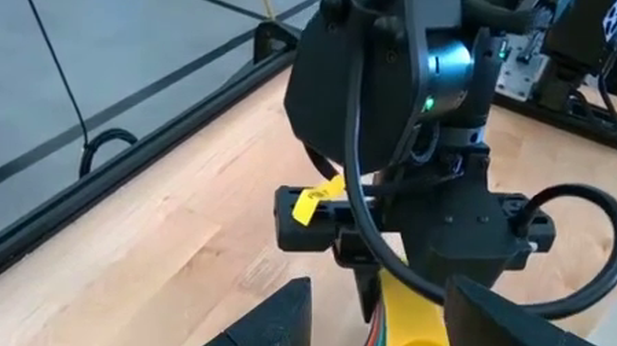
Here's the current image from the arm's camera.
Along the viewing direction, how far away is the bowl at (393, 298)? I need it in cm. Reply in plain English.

Maybe 26.5 centimeters.

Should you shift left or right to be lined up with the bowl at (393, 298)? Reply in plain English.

Right, as far as I can tell.

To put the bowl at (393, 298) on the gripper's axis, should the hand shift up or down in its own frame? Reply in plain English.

The gripper should go down.

